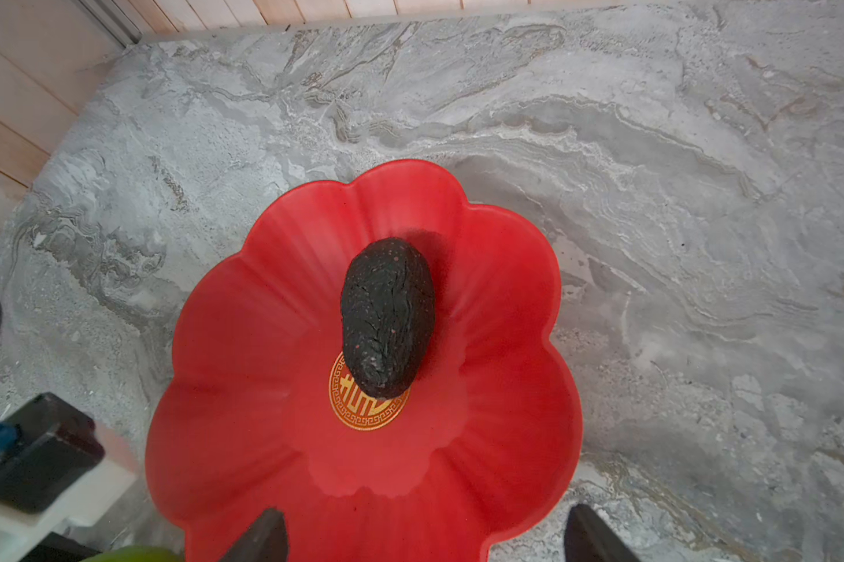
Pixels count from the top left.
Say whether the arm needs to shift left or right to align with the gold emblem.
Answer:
left
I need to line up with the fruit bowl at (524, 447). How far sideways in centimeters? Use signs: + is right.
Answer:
5.1
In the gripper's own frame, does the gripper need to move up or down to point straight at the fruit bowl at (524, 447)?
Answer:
down
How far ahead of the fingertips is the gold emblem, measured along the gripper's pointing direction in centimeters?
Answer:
13.2
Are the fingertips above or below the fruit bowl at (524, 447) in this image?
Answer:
below
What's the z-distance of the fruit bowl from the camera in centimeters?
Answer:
18.6
